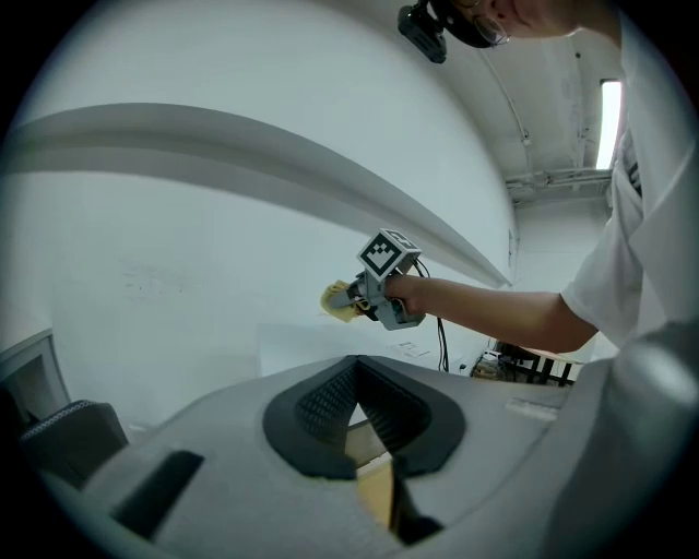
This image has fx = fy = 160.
Estimate the distance from the camera to the spot at pixel column 390, row 346.
A) 15.1 inches
B) 10.8 inches
A
Which one's further back, the spot at pixel column 340, row 265 or the spot at pixel column 501, row 223?
A) the spot at pixel column 501, row 223
B) the spot at pixel column 340, row 265
A
farther from camera: the spot at pixel column 483, row 232 or the spot at pixel column 496, row 353?
A) the spot at pixel column 496, row 353
B) the spot at pixel column 483, row 232
A
If I'm looking through this camera, how far away is the spot at pixel column 449, row 215?
A) 29.9 inches
B) 54.0 inches
A
what depth is the spot at pixel column 431, row 310 at
A) 14.8 inches
B) 9.6 inches
B
